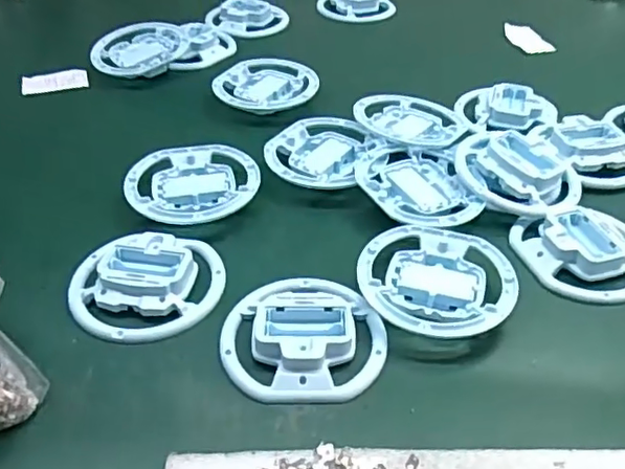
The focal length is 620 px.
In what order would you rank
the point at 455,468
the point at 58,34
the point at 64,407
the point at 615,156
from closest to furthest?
the point at 455,468, the point at 64,407, the point at 615,156, the point at 58,34

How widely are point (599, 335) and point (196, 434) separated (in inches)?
10.65

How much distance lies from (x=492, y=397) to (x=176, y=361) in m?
0.198

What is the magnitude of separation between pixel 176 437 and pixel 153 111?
0.380m

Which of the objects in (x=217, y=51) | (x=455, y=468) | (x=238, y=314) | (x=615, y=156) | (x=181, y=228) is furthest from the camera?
(x=217, y=51)

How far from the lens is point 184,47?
726 mm

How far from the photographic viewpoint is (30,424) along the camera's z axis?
1.190ft

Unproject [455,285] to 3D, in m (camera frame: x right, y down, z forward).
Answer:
(0.100, 0.035, 0.431)

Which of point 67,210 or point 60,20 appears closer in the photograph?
point 67,210

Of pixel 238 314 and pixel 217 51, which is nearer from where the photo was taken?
pixel 238 314

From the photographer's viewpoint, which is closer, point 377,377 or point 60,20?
point 377,377

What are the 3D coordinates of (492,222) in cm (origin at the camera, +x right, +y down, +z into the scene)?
(14.7, -1.0, 50.5)

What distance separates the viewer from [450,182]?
0.530 meters

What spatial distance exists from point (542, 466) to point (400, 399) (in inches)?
3.46

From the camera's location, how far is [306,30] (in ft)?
2.701

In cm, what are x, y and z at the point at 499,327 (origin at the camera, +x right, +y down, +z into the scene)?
(12.6, 6.2, 41.7)

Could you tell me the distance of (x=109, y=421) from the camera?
363mm

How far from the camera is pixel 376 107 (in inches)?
23.93

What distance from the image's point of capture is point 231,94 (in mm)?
637

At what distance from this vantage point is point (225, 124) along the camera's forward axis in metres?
0.618

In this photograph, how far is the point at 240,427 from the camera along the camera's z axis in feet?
1.169

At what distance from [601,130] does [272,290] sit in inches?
14.18

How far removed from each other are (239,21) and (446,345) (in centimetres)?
56.6
